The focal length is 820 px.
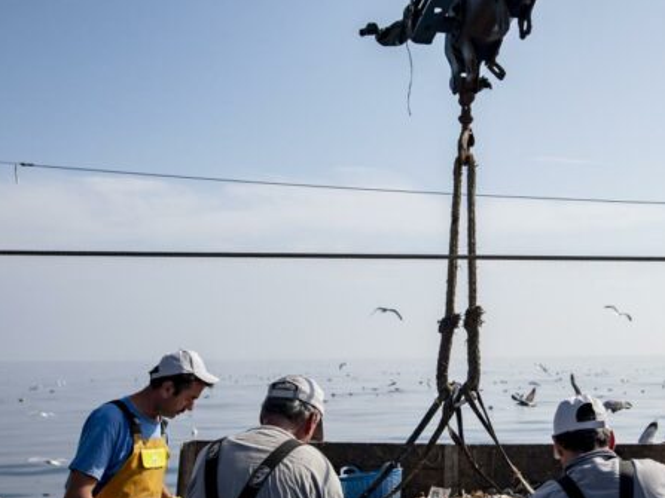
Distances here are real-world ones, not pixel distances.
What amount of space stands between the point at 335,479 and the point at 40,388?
83.4 meters

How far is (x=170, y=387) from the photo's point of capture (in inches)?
150

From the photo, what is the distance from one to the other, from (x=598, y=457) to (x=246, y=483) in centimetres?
124

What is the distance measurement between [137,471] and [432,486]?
2.52 meters

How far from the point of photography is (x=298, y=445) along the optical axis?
2932 mm

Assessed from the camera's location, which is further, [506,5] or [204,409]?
[204,409]

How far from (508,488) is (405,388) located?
6046 cm

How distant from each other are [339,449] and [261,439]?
3.10m

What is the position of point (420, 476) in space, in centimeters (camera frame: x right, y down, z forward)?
(62, 159, 574)

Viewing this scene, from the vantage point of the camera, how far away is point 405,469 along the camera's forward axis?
572 cm

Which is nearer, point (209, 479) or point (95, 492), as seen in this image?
point (209, 479)

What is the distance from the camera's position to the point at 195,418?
36598 mm

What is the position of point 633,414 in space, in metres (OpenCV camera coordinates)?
(14.09, 7.78, 37.13)

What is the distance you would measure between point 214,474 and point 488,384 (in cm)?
7427

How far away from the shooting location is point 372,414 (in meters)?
38.5

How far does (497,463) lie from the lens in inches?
220

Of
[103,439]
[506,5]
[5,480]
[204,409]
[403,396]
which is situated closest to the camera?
[103,439]

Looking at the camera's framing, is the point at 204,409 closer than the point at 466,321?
No

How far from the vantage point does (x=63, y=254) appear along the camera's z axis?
4.54 m

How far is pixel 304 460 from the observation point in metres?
2.89

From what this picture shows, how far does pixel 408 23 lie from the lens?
5.34 meters

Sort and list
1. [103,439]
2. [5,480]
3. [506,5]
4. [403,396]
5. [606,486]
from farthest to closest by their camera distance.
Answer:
[403,396] > [5,480] > [506,5] > [103,439] > [606,486]

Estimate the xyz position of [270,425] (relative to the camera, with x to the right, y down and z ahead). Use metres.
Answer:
(-0.22, 0.65, 3.09)
